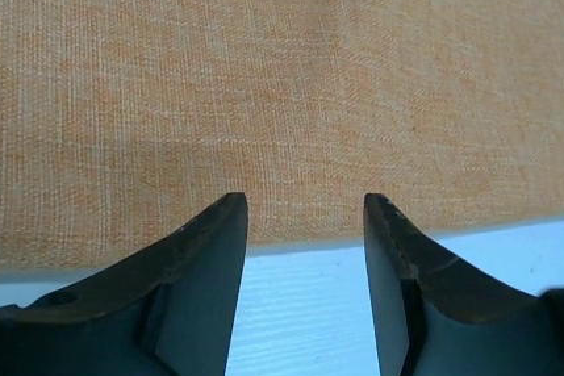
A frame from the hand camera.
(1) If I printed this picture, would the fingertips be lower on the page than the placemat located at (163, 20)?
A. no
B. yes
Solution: B. yes
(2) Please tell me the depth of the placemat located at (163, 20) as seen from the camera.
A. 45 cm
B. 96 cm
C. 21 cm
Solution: C. 21 cm
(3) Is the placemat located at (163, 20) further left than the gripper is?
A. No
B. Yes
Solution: B. Yes
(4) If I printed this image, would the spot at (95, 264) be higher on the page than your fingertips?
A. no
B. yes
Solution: A. no
